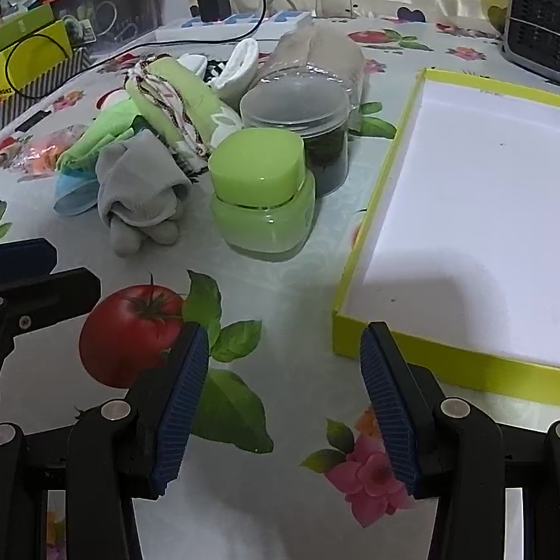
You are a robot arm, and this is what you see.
Drawing a vertical line through the small grey heater @ (551, 11), how many of the rounded lid @ (256, 167) and the small grey heater @ (551, 11) lie strictly to its left in the picture: one or none?
=> one
Suppose a laser rangefinder on the camera measures both. Which reflection returns sooner, the rounded lid @ (256, 167) or the small grey heater @ (551, 11)?
=> the rounded lid
After turning this image 90 degrees to the right, is the green cloth @ (112, 126) in the bottom or top half?
=> top
Were the two exactly the same model, which would appear tinier in this gripper's view, the rounded lid @ (256, 167) or the small grey heater @ (551, 11)?
=> the small grey heater
Which way should the green cloth @ (112, 126) slide to reach the farther side edge of the photo, right or left?
=> right
Dragging the mouse pointer from the small grey heater @ (551, 11) to the rounded lid @ (256, 167) in this image, which way would it move, left or right?
=> left
